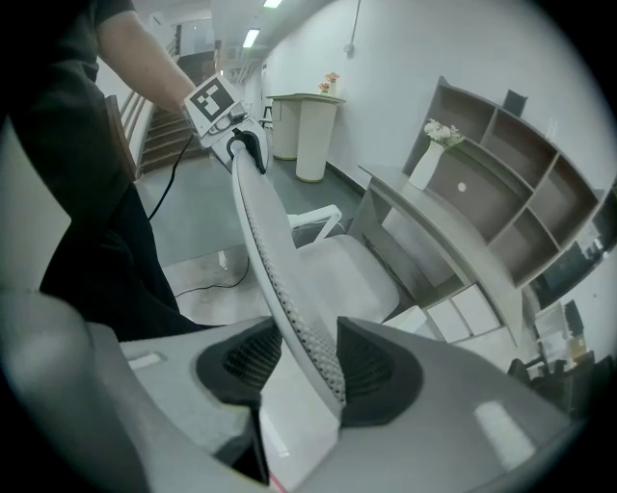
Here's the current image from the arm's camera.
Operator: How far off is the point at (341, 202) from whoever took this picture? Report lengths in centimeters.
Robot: 121.3
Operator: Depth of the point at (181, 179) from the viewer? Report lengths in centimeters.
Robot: 127.4
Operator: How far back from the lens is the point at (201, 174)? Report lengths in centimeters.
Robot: 134.8
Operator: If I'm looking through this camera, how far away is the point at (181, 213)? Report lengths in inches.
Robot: 36.8
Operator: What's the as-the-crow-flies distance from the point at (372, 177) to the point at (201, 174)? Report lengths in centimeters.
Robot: 178.3
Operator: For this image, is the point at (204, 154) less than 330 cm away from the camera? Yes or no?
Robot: yes
